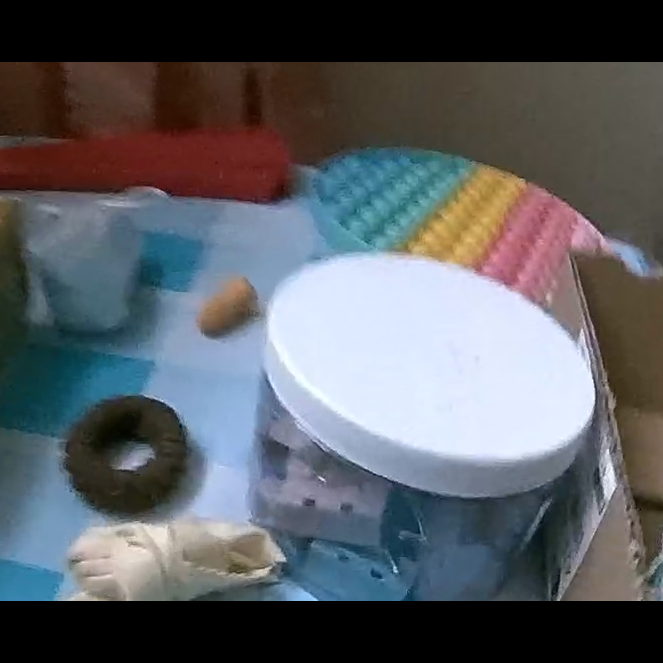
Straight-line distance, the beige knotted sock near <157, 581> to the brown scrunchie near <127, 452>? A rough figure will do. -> about 75 mm
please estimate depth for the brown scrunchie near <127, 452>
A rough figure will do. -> about 252 mm
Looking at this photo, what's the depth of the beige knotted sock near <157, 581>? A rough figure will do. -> about 186 mm
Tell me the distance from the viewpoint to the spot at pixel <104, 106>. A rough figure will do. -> about 551 mm
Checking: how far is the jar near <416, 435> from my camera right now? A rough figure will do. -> about 181 mm
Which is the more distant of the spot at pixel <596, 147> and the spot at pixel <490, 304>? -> the spot at pixel <596, 147>
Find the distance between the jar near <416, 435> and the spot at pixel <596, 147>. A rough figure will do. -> about 1097 mm
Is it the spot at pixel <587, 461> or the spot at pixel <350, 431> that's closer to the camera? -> the spot at pixel <350, 431>
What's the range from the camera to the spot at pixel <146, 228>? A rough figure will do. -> about 400 mm
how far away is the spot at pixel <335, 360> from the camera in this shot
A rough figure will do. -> about 199 mm
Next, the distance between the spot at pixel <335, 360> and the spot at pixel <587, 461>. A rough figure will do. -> about 83 mm
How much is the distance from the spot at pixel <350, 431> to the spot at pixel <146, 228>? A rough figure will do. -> about 255 mm
